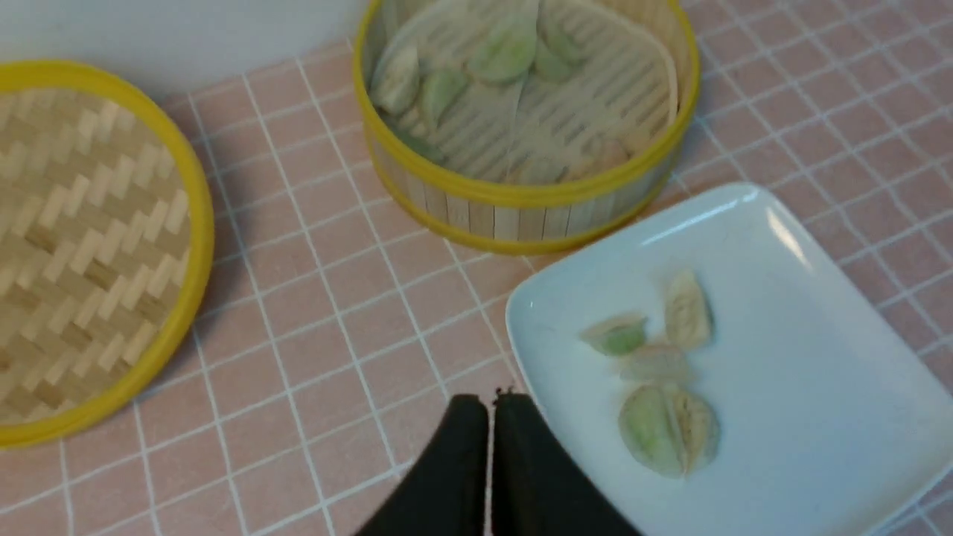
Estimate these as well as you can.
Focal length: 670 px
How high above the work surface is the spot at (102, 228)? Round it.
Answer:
It's 3 cm up.
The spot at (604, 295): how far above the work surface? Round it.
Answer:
It's 0 cm up.
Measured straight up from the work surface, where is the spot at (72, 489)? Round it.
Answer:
It's 0 cm up.
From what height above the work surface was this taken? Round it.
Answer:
It's 44 cm up.
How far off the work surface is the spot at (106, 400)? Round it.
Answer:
It's 2 cm up.
